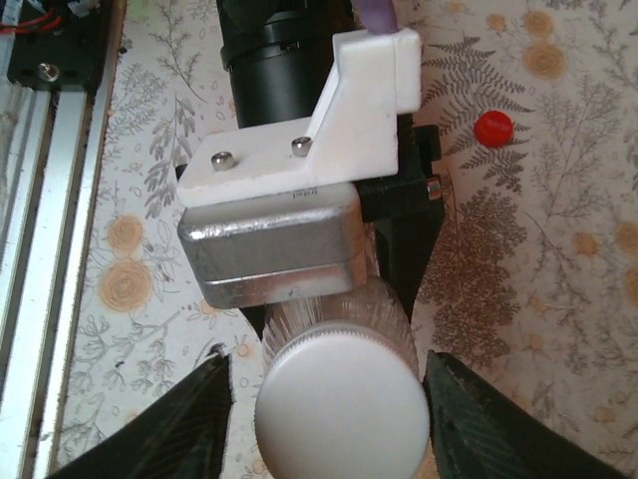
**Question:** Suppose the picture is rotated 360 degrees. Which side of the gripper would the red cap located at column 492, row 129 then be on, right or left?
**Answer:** right

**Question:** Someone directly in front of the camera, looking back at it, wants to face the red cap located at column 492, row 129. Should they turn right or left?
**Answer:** left

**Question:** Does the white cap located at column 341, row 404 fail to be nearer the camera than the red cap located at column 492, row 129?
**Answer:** no

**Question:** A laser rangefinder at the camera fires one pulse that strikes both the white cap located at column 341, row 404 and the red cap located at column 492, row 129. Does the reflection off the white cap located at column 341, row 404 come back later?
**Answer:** no

